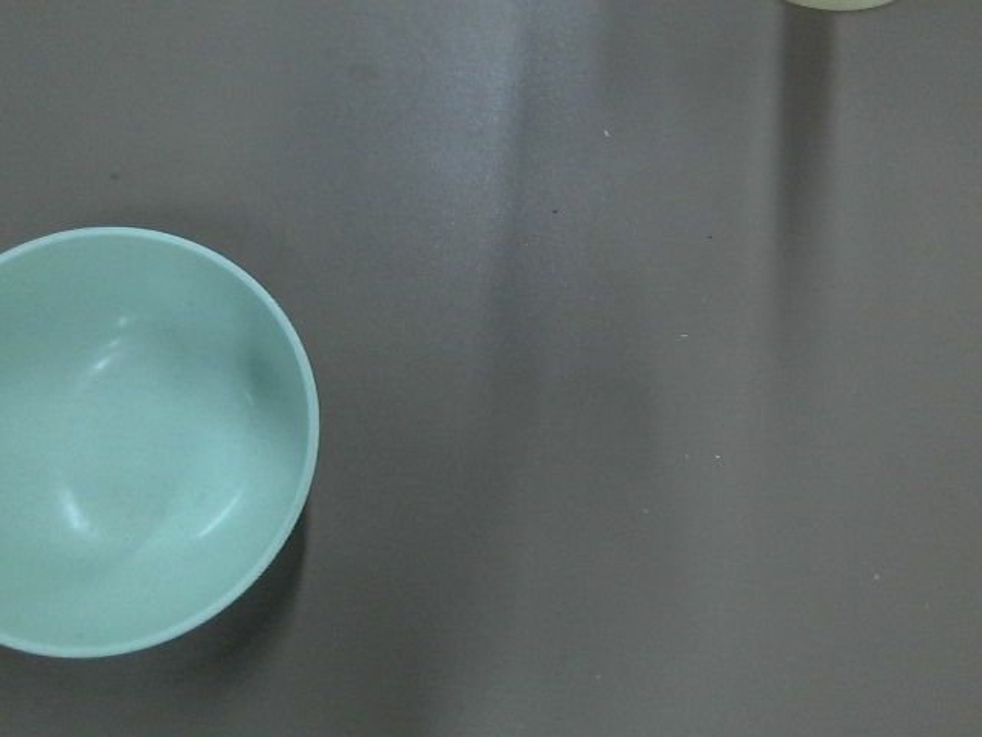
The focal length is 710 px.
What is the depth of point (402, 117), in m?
0.310
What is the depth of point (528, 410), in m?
0.294
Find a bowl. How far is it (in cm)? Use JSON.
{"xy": [158, 392], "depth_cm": 27.7}
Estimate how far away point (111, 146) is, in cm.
29.6
